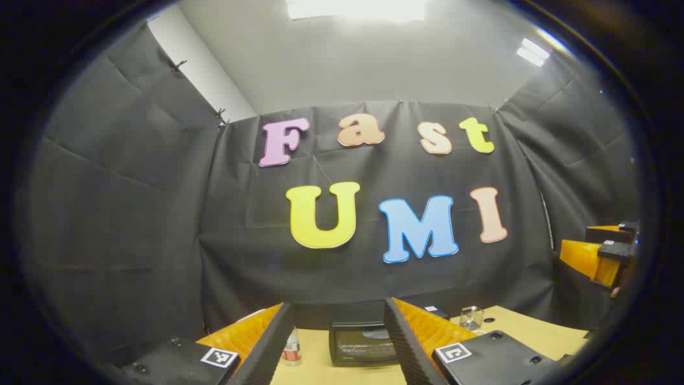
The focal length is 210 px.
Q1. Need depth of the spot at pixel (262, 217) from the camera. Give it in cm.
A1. It's about 95.7 centimeters away.

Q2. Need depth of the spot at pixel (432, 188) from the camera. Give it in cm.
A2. It's about 93.9 centimeters away.

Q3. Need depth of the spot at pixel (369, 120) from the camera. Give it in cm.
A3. It's about 114.0 centimeters away.

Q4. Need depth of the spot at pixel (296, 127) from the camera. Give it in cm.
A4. It's about 118.9 centimeters away.

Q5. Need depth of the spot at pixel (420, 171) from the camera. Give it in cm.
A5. It's about 97.9 centimeters away.

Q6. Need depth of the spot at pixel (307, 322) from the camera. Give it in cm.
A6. It's about 76.7 centimeters away.

